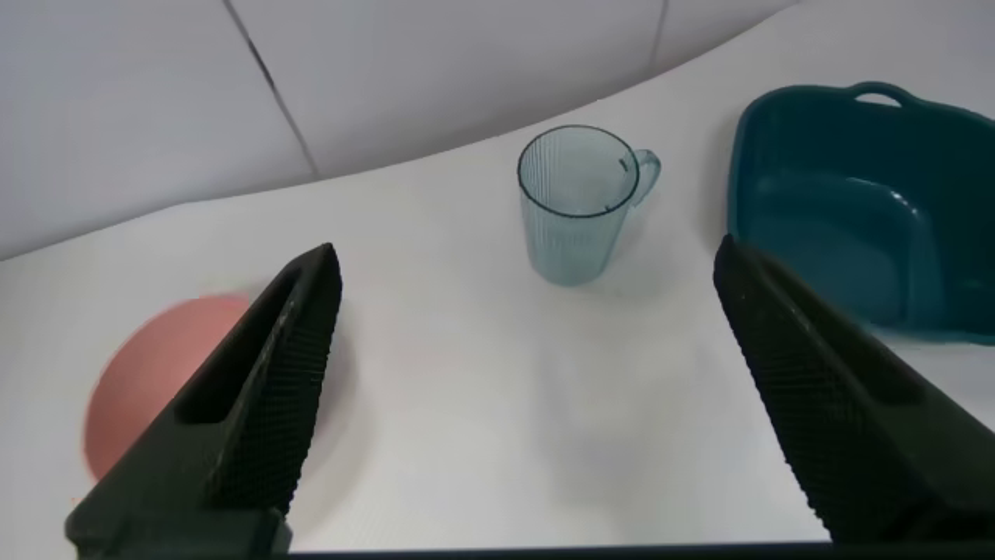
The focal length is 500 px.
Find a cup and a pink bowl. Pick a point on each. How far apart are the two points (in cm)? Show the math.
Cup: pixel (585, 176), depth ≈ 39.2 cm
Pink bowl: pixel (164, 352), depth ≈ 37.2 cm
Difference across the image ≈ 34.5 cm
Depth difference = 39.2 - 37.2 = 2.0 cm
Total distance = sqrt(difference across the image^2 + depth difference^2) = sqrt(34.5^2 + 2.0^2) = 34.6 cm
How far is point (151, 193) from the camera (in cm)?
49.5
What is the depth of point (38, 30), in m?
0.358
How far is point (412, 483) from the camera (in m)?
0.360
